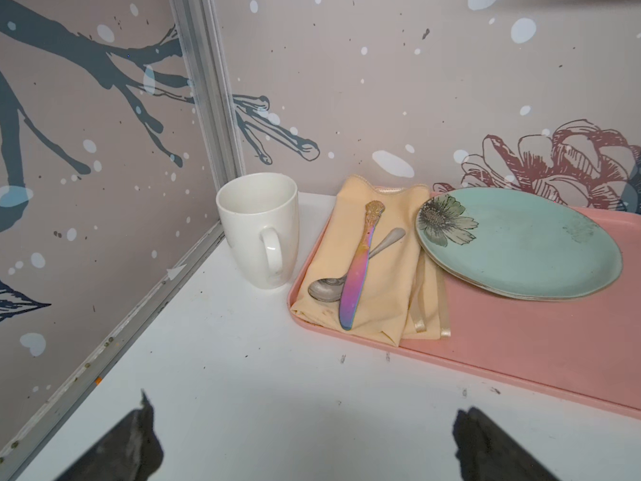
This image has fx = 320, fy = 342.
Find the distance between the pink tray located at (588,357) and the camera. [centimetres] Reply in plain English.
The pink tray located at (588,357) has a depth from the camera of 27.9 cm.
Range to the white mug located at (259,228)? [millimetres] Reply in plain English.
The depth of the white mug located at (259,228) is 293 mm.
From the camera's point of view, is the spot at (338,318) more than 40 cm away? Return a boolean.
False
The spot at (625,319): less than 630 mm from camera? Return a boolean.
True
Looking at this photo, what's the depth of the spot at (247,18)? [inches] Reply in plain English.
Measured from the camera, the spot at (247,18) is 16.9 in away.
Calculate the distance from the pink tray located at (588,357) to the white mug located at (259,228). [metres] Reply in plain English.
Straight-line distance, the pink tray located at (588,357) to the white mug located at (259,228): 0.295 m.
